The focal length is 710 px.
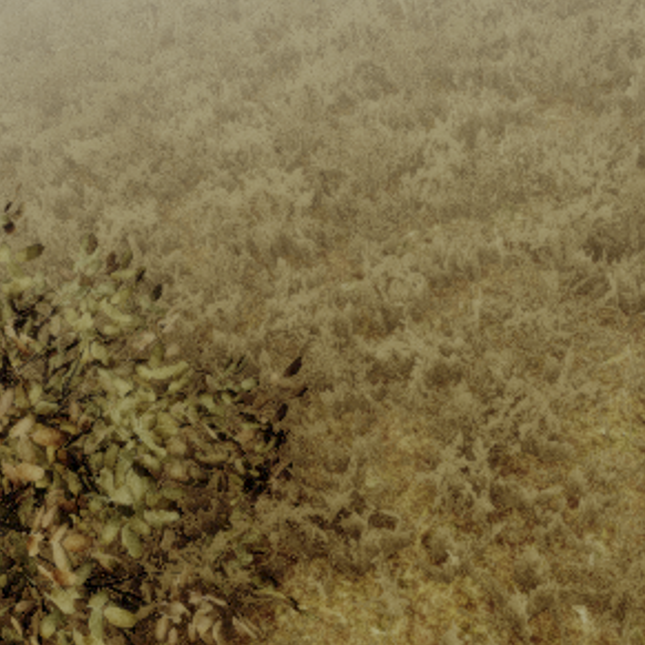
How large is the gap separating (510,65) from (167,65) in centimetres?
390

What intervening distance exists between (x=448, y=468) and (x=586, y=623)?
2.96 feet

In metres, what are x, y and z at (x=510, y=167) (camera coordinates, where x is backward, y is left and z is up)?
(-5.65, -1.37, 1.21)

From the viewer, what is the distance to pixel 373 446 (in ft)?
15.2

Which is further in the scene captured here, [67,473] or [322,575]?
[322,575]

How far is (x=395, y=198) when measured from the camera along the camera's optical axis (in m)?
5.60

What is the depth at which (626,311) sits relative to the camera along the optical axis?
5107mm

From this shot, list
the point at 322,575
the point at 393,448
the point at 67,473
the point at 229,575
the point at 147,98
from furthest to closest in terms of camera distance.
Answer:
1. the point at 147,98
2. the point at 393,448
3. the point at 322,575
4. the point at 229,575
5. the point at 67,473

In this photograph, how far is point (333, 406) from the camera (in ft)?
15.9

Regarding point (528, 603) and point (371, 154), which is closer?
point (528, 603)

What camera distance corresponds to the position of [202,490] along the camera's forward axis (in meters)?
4.62

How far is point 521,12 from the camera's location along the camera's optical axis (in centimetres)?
743

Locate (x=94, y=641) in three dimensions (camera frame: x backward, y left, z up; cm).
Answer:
(-272, 87, -118)

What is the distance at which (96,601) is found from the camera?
2789mm

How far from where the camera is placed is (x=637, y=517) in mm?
4238

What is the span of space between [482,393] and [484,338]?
631 mm

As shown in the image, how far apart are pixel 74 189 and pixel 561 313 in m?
4.66

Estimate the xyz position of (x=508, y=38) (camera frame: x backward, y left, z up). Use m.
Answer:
(-6.83, -1.69, 2.68)

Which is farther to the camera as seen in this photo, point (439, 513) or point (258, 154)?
point (258, 154)

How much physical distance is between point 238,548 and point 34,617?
3.72ft

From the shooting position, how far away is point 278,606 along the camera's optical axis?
167 inches

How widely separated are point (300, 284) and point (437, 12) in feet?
12.6

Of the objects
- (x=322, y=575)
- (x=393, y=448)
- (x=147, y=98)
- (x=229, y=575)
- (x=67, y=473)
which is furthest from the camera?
(x=147, y=98)
